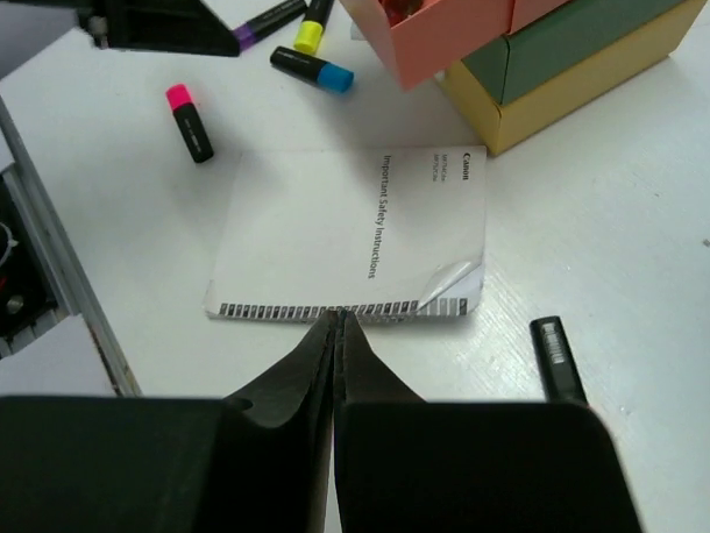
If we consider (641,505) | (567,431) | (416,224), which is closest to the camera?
(567,431)

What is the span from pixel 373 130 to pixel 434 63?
0.187 metres

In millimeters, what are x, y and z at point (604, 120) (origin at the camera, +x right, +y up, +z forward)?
(235, 138, 425)

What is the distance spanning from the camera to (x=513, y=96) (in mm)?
358

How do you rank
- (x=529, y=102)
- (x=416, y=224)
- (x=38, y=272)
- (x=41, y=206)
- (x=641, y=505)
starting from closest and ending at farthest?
1. (x=641, y=505)
2. (x=529, y=102)
3. (x=416, y=224)
4. (x=38, y=272)
5. (x=41, y=206)

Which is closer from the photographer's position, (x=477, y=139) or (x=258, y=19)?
(x=477, y=139)

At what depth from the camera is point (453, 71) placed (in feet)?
1.360

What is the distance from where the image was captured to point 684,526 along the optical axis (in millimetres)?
317

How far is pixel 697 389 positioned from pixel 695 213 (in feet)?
0.484

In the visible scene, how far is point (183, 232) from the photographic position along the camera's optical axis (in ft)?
1.585

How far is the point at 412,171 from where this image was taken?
44.4 cm

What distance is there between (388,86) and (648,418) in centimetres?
39.0

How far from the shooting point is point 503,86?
341 millimetres

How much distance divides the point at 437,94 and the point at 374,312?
0.246 meters

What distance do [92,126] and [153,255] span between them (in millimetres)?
211

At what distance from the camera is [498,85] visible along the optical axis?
13.65 inches

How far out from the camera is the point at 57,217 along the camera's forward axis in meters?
0.528

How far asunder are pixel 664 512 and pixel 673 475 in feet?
0.089

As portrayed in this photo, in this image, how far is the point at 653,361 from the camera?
354 mm

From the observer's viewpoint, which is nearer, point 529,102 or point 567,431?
point 567,431

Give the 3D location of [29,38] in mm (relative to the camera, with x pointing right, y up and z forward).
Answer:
(-460, 322, 645)

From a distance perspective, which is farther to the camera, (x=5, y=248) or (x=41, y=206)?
(x=41, y=206)

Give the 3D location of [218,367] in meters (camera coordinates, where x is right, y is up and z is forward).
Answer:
(-0.128, -0.095, 0.428)
